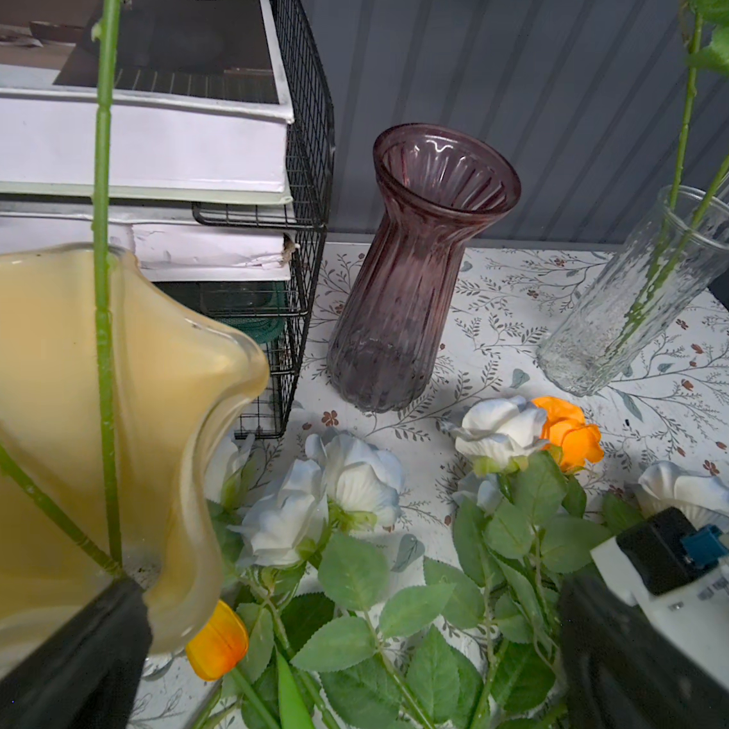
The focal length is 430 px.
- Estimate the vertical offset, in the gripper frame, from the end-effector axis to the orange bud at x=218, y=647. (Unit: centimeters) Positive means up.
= -17.2
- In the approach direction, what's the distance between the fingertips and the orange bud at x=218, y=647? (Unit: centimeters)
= 9.2
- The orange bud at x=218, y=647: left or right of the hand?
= left
